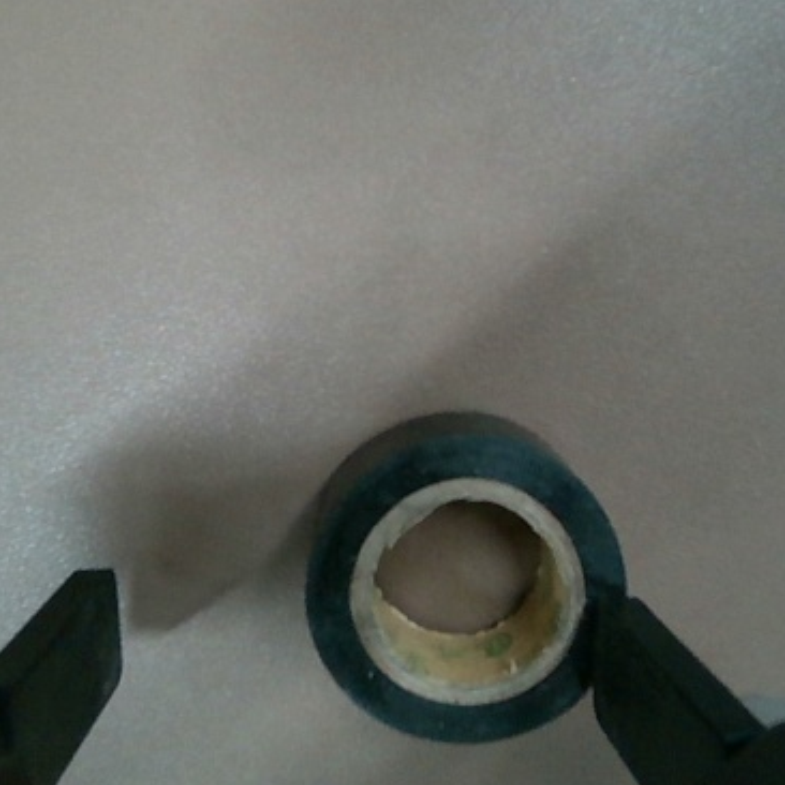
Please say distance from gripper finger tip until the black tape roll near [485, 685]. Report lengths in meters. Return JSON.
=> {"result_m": 0.037}
